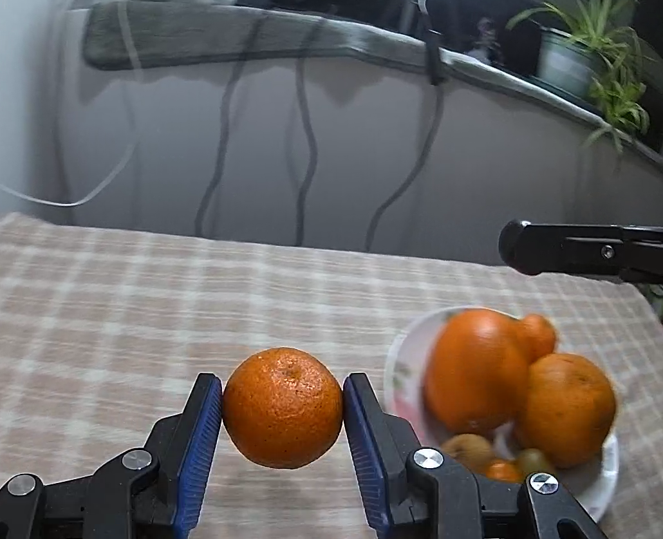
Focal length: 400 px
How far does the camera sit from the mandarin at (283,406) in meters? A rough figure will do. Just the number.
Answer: 0.10
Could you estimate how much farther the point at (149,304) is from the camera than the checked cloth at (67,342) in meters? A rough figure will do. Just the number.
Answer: 0.04
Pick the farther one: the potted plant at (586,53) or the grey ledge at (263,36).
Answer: potted plant
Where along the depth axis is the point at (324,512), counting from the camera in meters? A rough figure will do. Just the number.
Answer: 0.17
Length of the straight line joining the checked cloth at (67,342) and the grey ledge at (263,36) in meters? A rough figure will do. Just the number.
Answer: 0.36
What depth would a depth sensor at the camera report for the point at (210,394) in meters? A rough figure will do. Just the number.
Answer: 0.10
